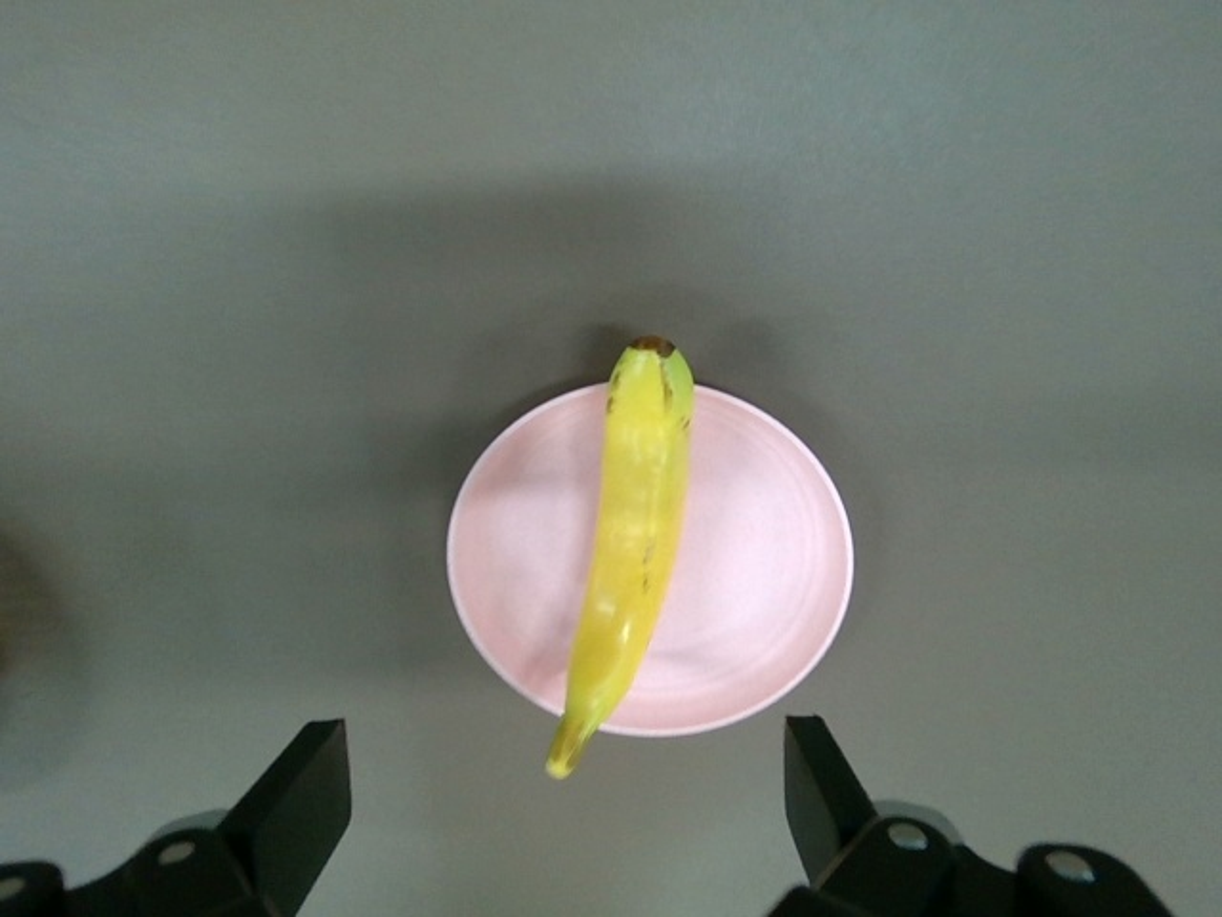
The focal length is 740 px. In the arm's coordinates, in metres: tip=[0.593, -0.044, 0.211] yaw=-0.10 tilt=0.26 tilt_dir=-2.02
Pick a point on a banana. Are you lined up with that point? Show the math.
Banana: at (636, 537)
Going straight down, the gripper lands at: (618, 477)
Offset right in the image ≈ 0.008 m
Offset up in the image ≈ -0.026 m
Image right, in the arm's axes = (cos(yaw), sin(yaw)) = (cos(-0.10), sin(-0.10)) = (0.995, -0.100)
Image up, in the arm's axes = (-sin(yaw), cos(yaw)) = (0.100, 0.995)
Move = offset right × image right + offset up × image up = 0.008 × (0.995, -0.100) + (-0.026) × (0.100, 0.995) = (0.005, -0.027) m
Target = tip + move = (0.593, -0.044) + (0.005, -0.027) = (0.598, -0.071) m
Length of the move = √(0.005² + (-0.027)²) = 0.027 m
Lined up (within 0.02 m)? 0.027 ≥ 0.02, so no
